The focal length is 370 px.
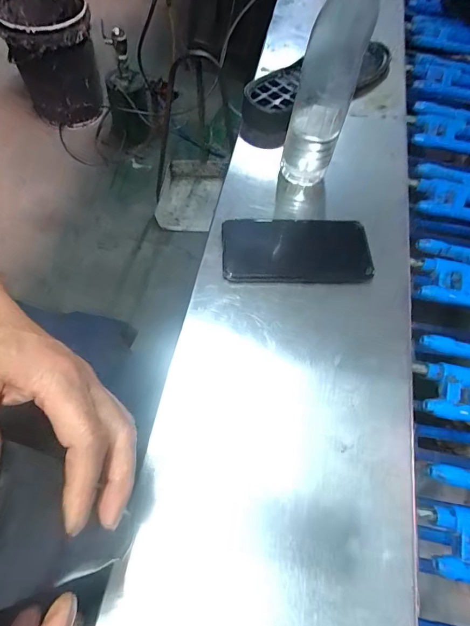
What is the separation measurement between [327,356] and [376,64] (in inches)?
21.63

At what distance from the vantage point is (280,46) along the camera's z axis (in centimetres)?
64.8

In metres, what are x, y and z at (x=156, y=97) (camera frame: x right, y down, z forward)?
(-0.342, -0.932, 1.589)

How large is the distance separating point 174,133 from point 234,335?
1.742m

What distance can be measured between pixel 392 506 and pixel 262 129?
48.1cm

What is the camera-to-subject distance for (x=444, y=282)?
1.527 feet

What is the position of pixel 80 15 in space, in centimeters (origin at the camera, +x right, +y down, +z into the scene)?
(-60.4, -115.9, 143.2)

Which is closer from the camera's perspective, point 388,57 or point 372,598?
point 372,598

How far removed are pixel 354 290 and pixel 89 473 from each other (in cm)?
31.6

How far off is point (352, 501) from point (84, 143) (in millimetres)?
1810

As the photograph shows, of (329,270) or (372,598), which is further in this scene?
(329,270)

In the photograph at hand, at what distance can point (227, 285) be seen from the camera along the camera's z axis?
0.400 m

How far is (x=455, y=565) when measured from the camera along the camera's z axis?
32.1 centimetres

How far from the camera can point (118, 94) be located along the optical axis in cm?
146.5

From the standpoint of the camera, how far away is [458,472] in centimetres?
36.6

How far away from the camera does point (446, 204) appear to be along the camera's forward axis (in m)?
0.532

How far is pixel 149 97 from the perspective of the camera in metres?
1.610

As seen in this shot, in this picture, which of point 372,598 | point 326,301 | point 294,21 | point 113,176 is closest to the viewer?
point 372,598

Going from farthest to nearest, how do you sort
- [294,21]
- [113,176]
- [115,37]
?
[113,176], [115,37], [294,21]

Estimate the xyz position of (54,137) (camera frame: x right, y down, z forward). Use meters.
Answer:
(-0.843, -0.820, 1.716)

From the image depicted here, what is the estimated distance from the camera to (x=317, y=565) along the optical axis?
0.294 meters

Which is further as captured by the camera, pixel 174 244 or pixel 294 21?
pixel 174 244

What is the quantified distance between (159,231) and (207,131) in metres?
0.520
